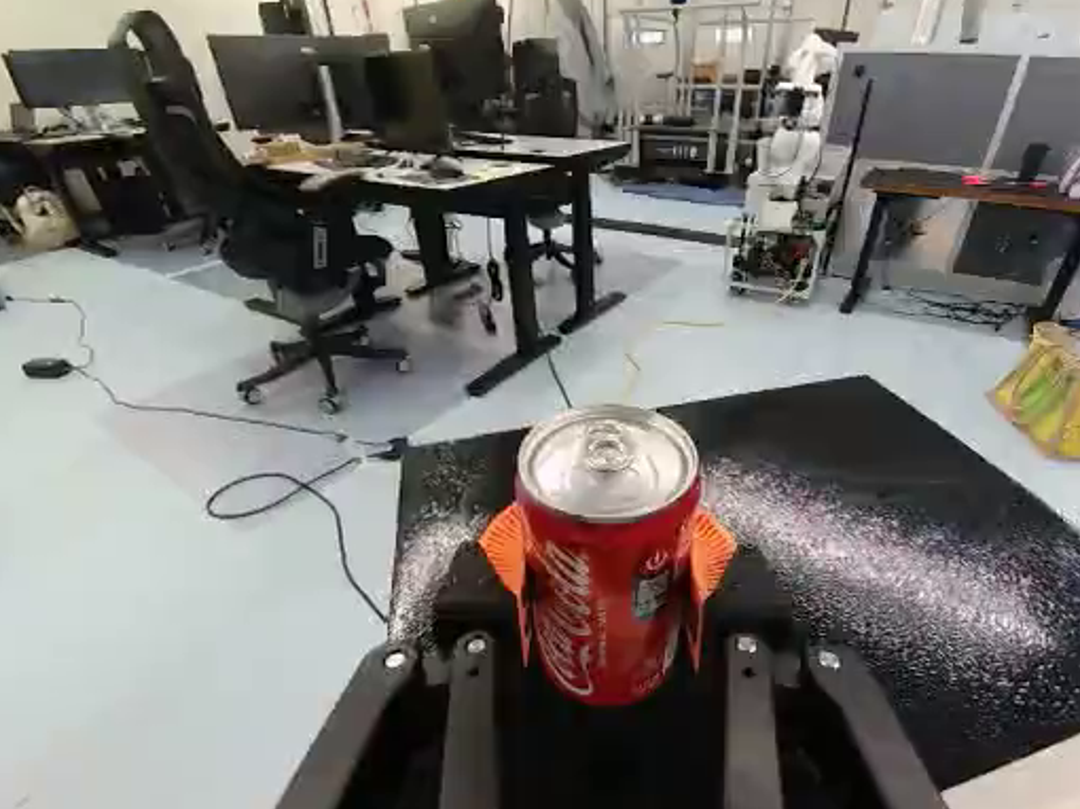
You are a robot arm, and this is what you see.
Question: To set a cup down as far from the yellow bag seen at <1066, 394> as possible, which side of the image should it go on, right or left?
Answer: Left.

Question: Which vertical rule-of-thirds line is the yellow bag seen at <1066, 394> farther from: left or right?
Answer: Left.

